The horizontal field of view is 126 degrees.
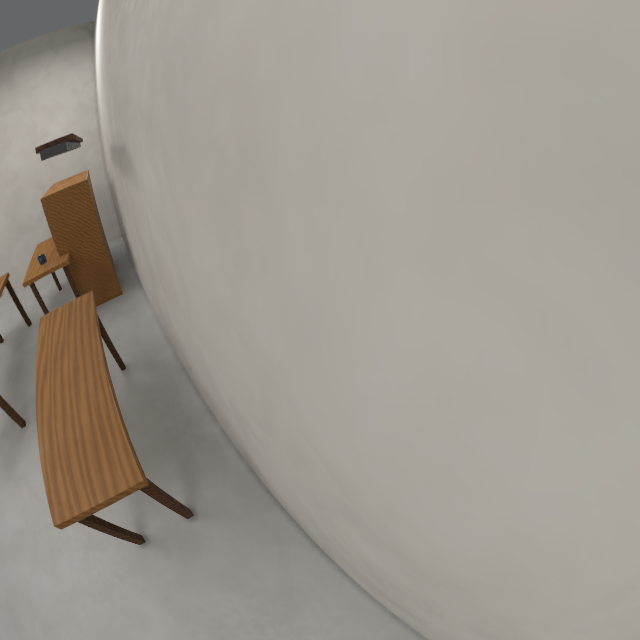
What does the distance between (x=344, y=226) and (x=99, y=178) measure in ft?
17.651

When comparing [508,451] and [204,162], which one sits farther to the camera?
[204,162]

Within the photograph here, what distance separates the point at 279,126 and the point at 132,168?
109.9 cm

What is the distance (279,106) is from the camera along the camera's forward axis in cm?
19.0

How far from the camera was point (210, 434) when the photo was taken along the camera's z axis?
5.861 feet

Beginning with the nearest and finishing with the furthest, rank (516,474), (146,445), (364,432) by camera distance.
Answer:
(516,474), (364,432), (146,445)

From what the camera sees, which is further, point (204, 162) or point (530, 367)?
point (204, 162)

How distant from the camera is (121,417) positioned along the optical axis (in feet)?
3.409

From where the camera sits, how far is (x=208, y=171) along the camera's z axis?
34.0 cm

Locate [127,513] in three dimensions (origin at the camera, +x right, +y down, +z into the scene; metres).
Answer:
(-1.209, 1.216, 1.257)

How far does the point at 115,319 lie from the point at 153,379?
1.108 meters

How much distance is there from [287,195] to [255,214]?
6.8 cm

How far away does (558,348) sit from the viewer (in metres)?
0.114

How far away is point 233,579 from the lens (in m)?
1.081

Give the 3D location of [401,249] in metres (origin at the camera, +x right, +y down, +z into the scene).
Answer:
(0.051, -0.044, 0.172)

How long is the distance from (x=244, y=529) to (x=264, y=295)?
5.270 ft

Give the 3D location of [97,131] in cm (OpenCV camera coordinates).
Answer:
(-353.0, -299.1, 295.3)

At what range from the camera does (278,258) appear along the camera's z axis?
0.291 m

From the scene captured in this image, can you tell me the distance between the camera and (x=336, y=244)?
216 millimetres

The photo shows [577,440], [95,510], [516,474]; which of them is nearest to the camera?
[577,440]

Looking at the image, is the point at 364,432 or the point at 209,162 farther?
the point at 209,162

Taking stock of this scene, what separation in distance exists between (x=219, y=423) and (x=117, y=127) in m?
1.946

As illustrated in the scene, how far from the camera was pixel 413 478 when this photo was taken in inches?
10.57
